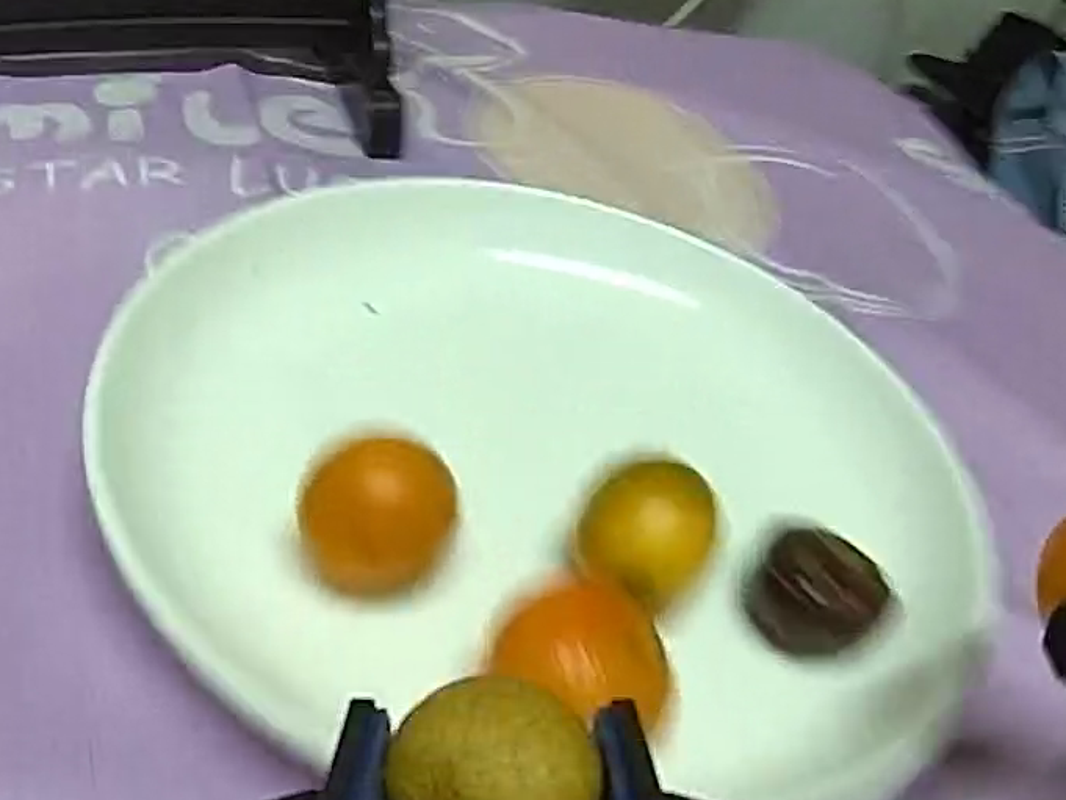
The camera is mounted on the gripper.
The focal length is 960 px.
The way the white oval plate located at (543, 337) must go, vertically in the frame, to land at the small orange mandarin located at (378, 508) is down.
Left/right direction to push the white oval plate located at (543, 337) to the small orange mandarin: left.
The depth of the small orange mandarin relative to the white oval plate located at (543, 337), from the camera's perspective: closer.
